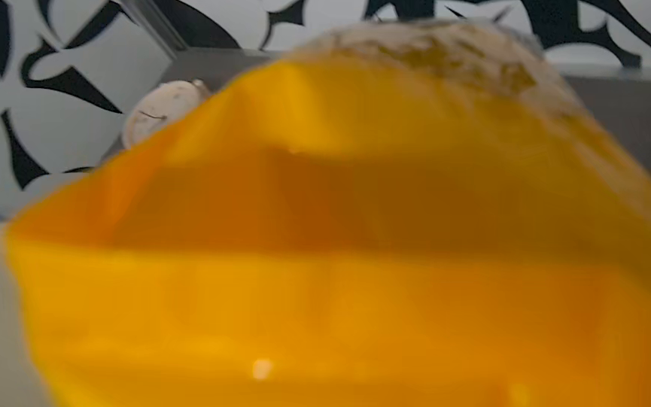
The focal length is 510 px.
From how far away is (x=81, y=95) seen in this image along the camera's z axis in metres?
0.869

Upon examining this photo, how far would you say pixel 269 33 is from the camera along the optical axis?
80.9 cm

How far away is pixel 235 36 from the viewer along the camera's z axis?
860mm

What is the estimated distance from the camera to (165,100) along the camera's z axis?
0.790 metres

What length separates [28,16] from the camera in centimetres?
78.4
